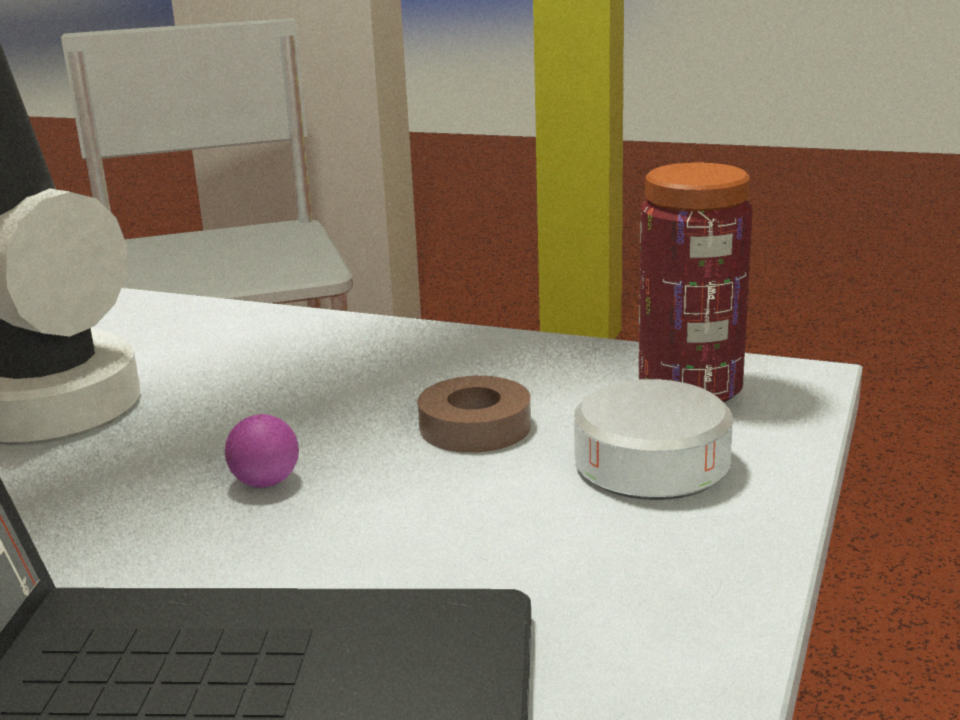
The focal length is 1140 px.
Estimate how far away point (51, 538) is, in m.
0.585
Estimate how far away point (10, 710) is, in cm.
44.2
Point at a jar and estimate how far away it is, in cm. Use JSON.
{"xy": [695, 276], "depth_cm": 65.7}
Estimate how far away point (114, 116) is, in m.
2.113
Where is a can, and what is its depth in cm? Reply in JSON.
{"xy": [653, 439], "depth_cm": 58.3}
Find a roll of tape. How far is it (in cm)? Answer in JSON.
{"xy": [477, 424], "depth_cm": 64.7}
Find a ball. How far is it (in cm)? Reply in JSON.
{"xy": [261, 450], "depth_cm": 60.3}
